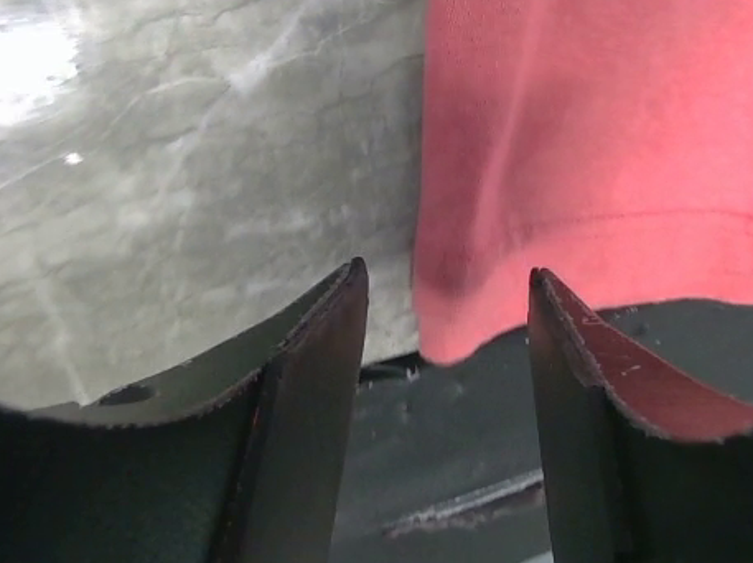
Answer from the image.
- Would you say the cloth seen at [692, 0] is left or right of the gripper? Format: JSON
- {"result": "right"}
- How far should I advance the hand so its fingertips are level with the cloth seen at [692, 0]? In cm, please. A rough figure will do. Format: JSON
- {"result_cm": 7}
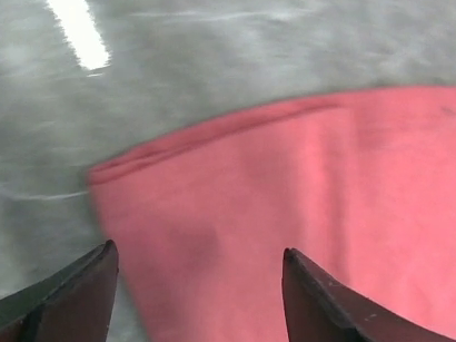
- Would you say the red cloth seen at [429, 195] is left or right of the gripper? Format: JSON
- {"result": "right"}
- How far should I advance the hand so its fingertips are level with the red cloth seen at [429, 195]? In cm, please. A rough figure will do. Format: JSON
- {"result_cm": 9}
